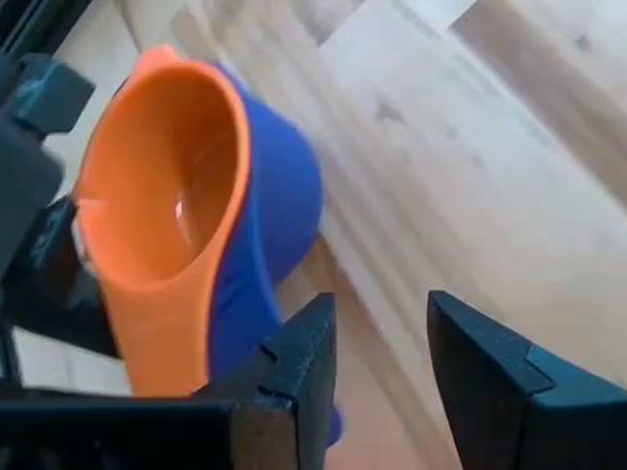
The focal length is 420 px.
I want to know how far the point at [230, 26] is from the camera. Answer in centimetres. 22.4 centimetres
I want to know how far the point at [626, 222] is from the camera. Answer in centimetres. 11.8 centimetres
I want to know how far the dark blue cup at [280, 197] is from the camera. Answer in centimetres. 13.9 centimetres
